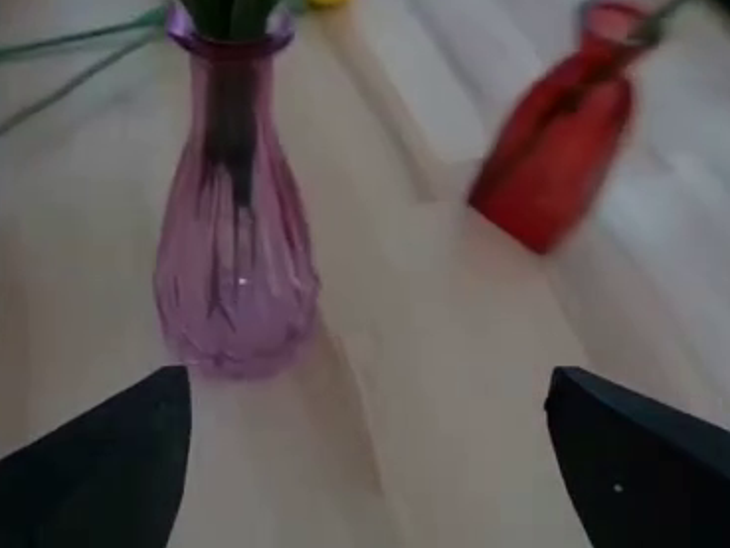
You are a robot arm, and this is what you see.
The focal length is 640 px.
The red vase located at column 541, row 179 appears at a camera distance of 30 cm.
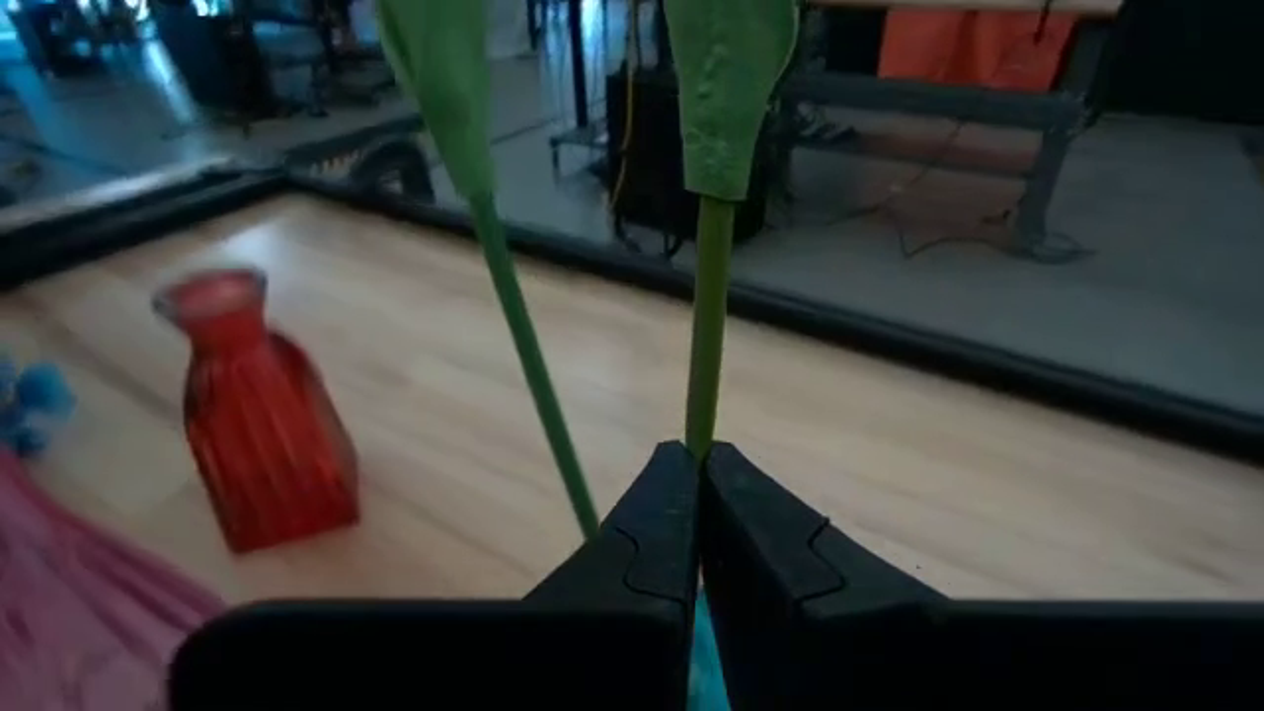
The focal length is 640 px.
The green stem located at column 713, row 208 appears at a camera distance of 9 cm.
